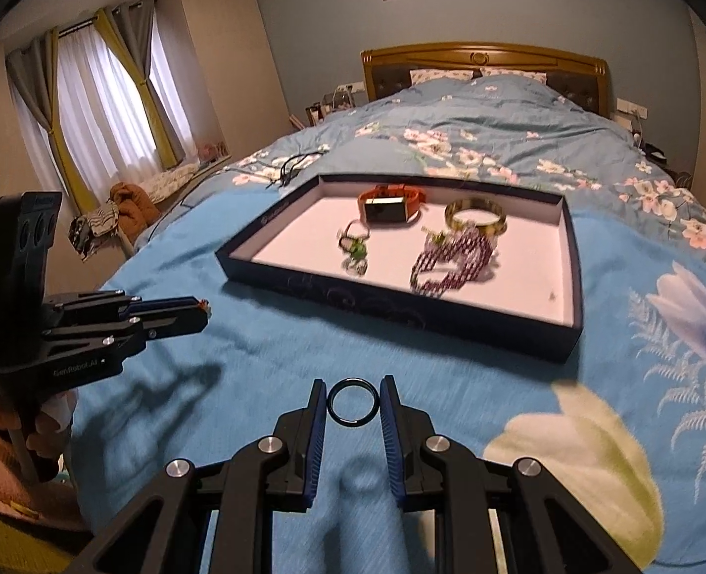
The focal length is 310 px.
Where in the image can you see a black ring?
[352,406]

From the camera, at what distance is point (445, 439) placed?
0.075 metres

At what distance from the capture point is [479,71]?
5.020 feet

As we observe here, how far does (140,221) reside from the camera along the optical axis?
1629mm

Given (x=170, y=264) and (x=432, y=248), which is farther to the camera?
(x=170, y=264)

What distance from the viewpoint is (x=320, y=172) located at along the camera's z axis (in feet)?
1.942

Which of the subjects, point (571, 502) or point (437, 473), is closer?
point (571, 502)

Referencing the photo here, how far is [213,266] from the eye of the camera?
12.17 inches

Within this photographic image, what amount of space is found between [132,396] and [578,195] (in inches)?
30.65

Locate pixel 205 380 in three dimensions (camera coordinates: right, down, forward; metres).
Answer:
(-0.106, 0.065, 0.191)

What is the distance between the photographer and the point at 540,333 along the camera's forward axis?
0.143m

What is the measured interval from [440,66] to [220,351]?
2.260m

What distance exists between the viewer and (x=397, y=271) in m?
0.242

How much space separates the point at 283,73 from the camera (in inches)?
92.41

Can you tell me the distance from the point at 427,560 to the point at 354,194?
0.363 m

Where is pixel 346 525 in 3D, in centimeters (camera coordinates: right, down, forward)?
(-0.3, 10.9, 10.9)

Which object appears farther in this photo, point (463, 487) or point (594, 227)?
point (594, 227)

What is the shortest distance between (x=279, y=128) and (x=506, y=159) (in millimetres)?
2509
